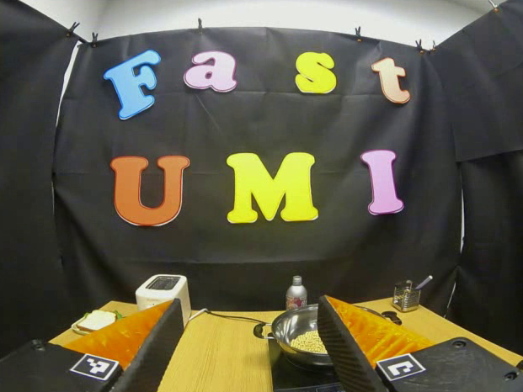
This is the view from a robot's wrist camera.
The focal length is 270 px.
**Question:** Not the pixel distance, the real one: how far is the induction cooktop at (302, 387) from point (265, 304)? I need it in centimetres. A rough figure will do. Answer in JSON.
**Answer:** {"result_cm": 59}

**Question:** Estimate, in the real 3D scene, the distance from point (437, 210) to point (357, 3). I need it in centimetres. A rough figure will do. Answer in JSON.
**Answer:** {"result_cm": 142}

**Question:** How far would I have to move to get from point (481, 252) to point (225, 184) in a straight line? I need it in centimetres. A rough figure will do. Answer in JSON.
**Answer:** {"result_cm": 115}

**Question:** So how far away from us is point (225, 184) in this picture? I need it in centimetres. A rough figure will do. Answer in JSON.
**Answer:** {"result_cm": 98}

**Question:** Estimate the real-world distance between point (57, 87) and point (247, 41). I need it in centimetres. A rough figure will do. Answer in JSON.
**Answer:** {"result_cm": 89}

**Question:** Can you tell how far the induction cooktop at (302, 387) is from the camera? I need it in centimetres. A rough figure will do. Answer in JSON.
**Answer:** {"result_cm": 37}

